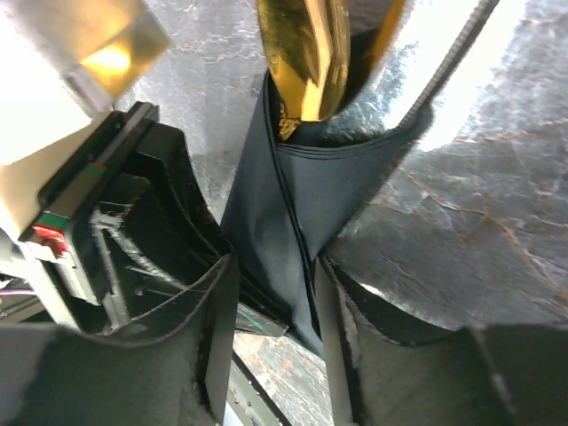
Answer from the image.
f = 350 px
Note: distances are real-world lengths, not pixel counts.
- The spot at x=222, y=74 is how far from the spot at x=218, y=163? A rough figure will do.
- About 51 millimeters.
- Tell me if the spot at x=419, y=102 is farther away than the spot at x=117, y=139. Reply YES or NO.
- NO.
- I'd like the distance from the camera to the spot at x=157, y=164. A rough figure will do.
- About 129 millimeters.
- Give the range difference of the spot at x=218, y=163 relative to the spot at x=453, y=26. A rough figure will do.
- About 113 millimeters.
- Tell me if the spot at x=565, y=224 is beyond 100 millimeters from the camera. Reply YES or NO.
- NO.
